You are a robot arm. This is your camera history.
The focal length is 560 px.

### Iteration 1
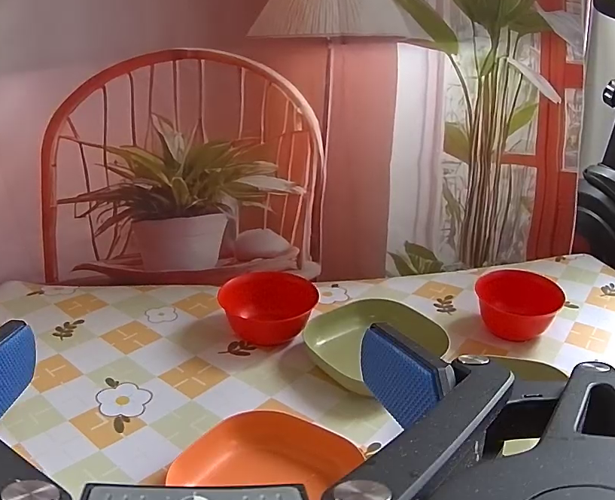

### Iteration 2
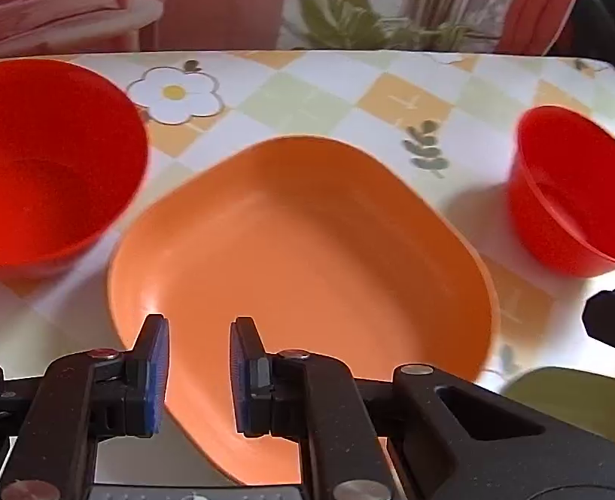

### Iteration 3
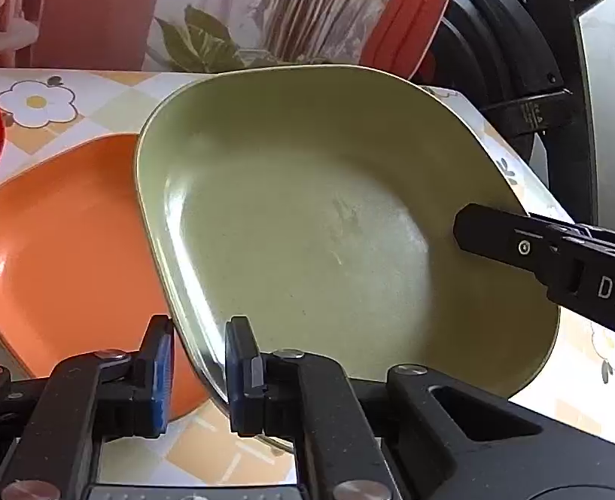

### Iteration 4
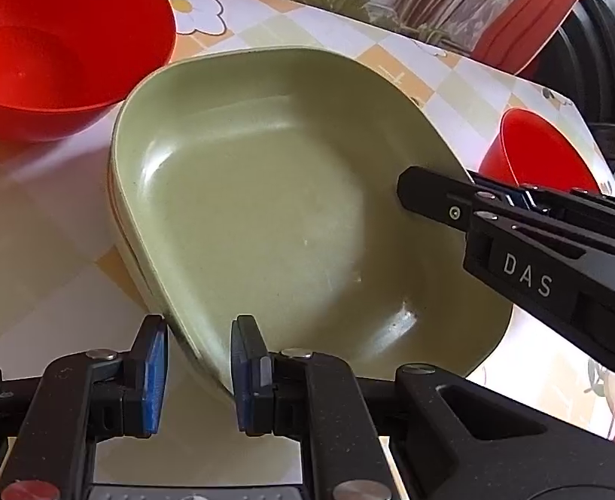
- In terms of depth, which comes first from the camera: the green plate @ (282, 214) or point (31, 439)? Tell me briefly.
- I'd say point (31, 439).
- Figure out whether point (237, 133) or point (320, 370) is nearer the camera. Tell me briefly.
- Point (320, 370) is the nearer one.
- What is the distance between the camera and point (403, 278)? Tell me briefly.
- Point (403, 278) sits about 22.6 centimetres away.
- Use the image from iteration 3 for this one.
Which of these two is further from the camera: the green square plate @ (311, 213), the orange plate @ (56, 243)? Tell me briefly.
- The orange plate is the farther one.
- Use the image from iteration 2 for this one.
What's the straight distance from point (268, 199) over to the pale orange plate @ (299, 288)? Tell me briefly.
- That's roughly 4.6 centimetres.
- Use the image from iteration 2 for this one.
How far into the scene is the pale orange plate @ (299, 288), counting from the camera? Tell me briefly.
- Depth: 26.3 centimetres.
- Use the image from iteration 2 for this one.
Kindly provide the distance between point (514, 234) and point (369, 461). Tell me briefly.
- Close to 29.3 centimetres.
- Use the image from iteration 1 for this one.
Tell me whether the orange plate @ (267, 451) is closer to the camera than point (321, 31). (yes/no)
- Yes
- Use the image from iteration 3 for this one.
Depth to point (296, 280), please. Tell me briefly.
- 19.2 centimetres.
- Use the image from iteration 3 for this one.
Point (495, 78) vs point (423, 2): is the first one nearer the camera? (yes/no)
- No
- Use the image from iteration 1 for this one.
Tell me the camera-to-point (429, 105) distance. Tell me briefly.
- I'd say 86.4 centimetres.
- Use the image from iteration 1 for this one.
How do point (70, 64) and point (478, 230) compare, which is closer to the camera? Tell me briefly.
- Point (70, 64) is closer.
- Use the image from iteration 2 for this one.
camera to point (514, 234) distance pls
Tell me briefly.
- Roughly 33.7 centimetres from the viewpoint.
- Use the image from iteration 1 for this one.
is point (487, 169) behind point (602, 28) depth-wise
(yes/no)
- No
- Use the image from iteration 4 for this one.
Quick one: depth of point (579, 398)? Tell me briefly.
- 34.0 centimetres, roughly.
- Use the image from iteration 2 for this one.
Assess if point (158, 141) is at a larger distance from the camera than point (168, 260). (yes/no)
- Yes
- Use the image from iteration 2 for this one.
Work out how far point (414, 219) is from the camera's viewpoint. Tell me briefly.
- Approximately 26.6 centimetres.
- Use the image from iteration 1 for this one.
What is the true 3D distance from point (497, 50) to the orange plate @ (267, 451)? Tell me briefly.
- Best guess: 71.3 centimetres.
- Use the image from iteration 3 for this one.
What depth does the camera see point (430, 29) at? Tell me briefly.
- Estimated at 71.4 centimetres.
